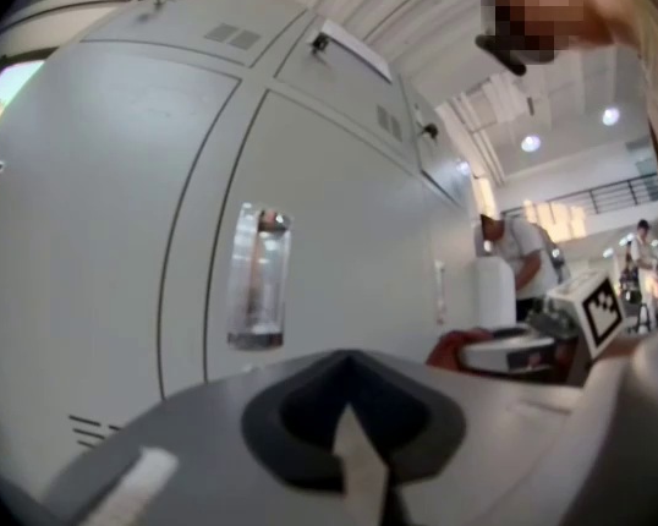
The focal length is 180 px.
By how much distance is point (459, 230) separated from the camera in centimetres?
38.6

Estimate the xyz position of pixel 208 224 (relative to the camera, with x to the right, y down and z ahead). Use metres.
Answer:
(-0.088, -0.028, 0.122)

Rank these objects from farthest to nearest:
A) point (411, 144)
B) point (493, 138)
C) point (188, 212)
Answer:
point (493, 138) → point (411, 144) → point (188, 212)

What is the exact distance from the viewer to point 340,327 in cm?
17.0

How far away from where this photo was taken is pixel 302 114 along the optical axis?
7.02 inches

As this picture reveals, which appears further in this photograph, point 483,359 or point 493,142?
point 493,142

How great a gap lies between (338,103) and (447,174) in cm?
35.3

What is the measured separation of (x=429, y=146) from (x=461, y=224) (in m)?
0.217

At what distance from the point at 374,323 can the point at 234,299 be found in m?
0.142

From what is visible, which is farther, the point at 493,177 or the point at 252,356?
the point at 493,177

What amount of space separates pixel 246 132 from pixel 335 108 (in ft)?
0.468

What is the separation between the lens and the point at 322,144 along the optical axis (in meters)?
0.188

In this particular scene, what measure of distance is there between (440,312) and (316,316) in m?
0.240

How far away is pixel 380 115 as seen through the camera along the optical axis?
27.0 centimetres

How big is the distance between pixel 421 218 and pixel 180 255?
317 millimetres

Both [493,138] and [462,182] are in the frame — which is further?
[493,138]

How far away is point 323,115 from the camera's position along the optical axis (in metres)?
0.195

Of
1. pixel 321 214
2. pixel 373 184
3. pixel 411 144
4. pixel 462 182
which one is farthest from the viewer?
pixel 462 182

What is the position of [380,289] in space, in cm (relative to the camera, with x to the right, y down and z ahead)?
(6.0, 3.1, 20.6)

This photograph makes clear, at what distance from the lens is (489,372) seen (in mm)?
129

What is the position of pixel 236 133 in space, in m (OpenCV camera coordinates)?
(-0.085, -0.114, 0.137)

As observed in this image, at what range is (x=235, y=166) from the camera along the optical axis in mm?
136

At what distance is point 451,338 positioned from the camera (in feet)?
0.524
